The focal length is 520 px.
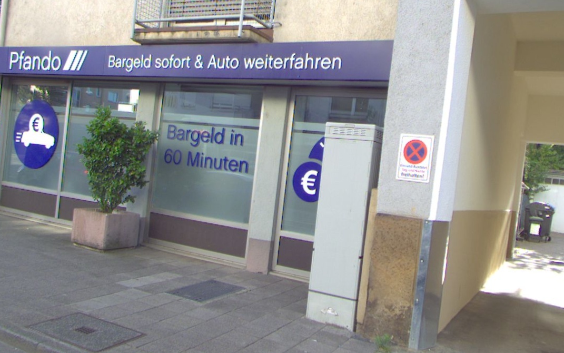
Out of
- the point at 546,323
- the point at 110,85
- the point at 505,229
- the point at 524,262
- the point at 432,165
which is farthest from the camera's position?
the point at 524,262

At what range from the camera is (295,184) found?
6832 millimetres

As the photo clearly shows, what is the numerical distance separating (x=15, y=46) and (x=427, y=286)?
8.59m

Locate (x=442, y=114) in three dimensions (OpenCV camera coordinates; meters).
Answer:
(1.39, -0.52, 4.56)

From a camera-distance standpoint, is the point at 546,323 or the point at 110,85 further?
the point at 110,85

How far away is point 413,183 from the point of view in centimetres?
465

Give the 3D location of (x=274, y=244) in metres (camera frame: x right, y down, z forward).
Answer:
(-0.10, 0.88, 6.92)

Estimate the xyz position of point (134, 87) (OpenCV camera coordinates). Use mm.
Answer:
(-2633, -1517, 9249)

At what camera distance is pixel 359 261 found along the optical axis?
487 cm

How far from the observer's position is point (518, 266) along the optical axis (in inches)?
480

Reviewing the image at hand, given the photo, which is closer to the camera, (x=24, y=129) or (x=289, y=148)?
(x=289, y=148)

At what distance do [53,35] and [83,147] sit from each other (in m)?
2.85

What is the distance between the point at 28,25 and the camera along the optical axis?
9403mm

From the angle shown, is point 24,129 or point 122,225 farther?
point 24,129

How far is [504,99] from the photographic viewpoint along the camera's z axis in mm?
8282

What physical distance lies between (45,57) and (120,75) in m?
1.67

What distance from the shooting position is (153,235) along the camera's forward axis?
7889 mm

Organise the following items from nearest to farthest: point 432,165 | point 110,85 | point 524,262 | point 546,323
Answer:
point 432,165, point 546,323, point 110,85, point 524,262

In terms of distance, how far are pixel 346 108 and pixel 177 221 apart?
3271mm

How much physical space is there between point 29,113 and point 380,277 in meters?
7.49

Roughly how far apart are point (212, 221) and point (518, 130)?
757 cm

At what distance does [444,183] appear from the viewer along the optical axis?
4.57 meters

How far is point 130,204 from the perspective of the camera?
7.95 metres
